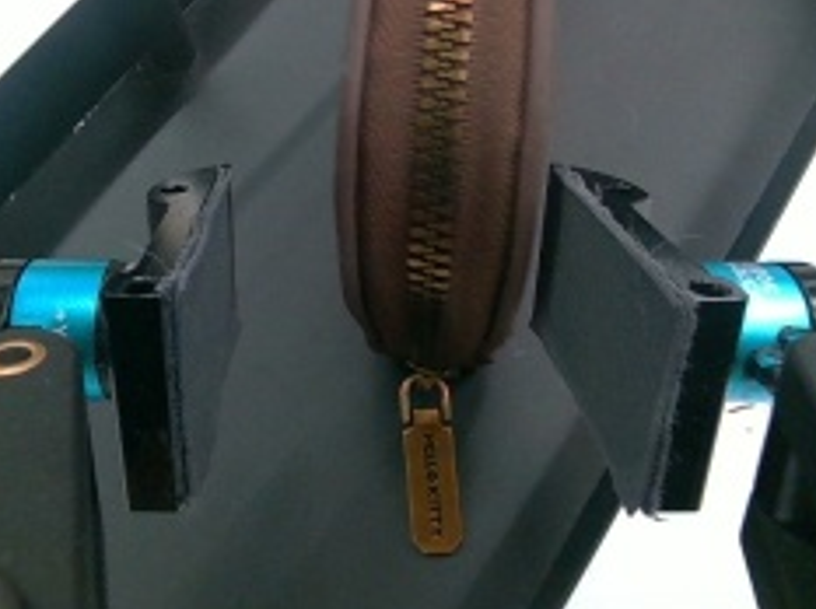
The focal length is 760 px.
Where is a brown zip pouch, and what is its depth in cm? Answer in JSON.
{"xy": [443, 131], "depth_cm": 11.5}
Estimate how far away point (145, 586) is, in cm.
15.3
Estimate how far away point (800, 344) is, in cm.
7.1
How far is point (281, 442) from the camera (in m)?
0.161
